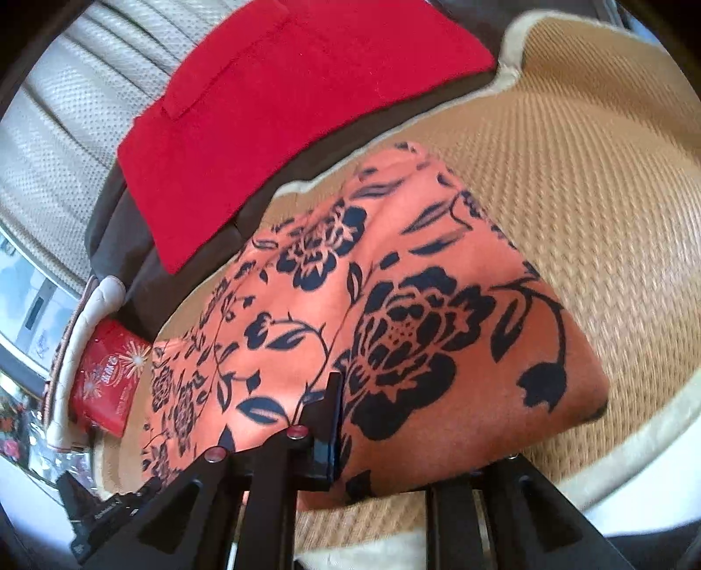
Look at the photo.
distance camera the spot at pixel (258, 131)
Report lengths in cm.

41.4 centimetres.

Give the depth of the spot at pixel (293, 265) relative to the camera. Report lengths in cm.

17.2 centimetres.

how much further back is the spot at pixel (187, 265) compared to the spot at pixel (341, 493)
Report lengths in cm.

47.5 centimetres.

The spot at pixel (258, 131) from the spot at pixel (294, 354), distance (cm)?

47.4 centimetres.

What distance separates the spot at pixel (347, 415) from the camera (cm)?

9.2 centimetres.

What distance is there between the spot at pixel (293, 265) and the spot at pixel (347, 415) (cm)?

11.0 centimetres.

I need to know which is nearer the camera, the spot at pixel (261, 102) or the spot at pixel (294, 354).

The spot at pixel (294, 354).

